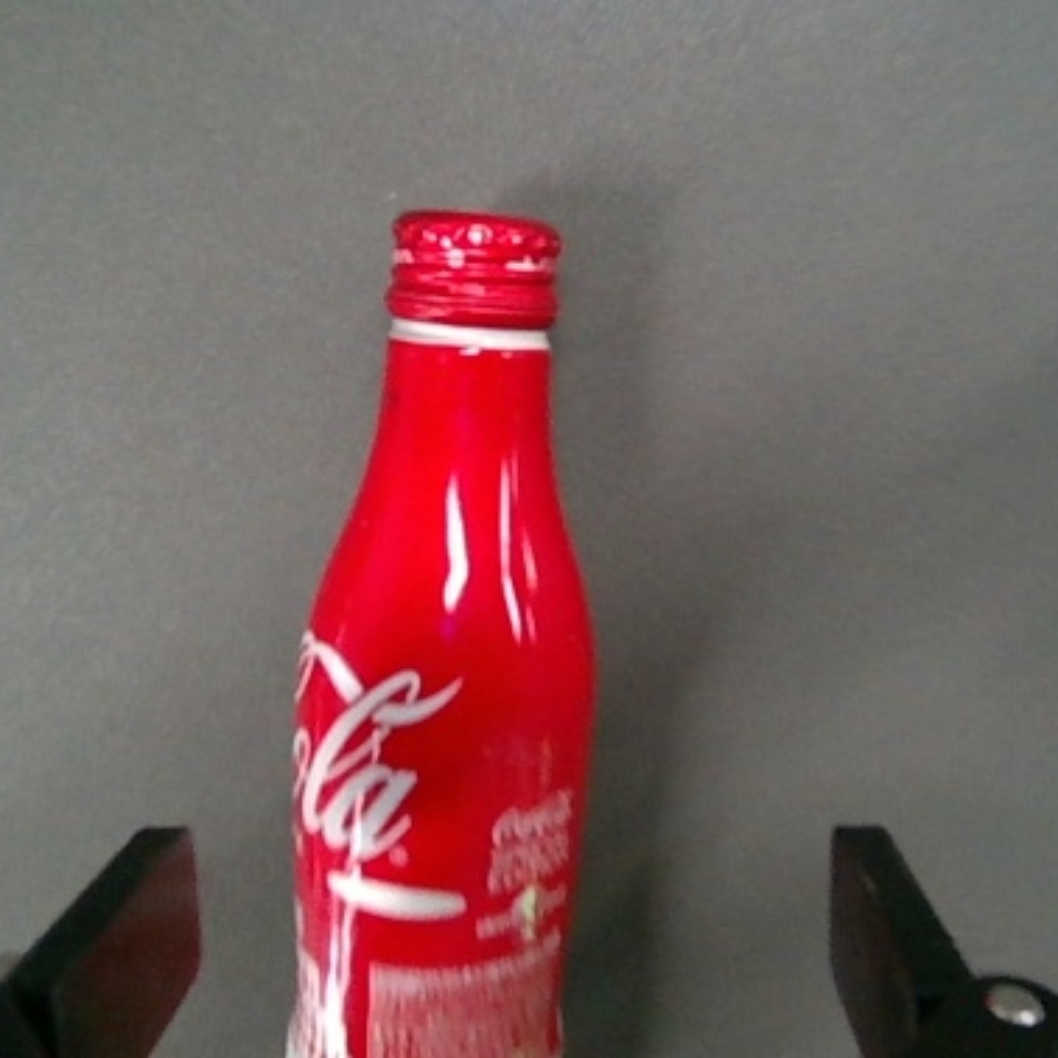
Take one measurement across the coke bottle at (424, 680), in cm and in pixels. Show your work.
Physical span ≈ 4.8 cm
Opposite edges: (299, 678), (593, 685)
Span in pixels = sqrt((593 - 299)^2 + (685 - 678)^2) = 294 px
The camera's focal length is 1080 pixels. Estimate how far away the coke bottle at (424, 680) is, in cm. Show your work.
Depth = focal length * physical span / span in pixels = 1080 * 4.8 / 294 = 17.6 cm
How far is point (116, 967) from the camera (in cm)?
11.7
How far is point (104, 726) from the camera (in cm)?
21.8
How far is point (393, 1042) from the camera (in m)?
0.175
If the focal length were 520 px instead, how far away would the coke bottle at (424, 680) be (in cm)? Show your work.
Depth = focal length * physical span / span in pixels = 520 * 4.8 / 294 = 8.5 cm
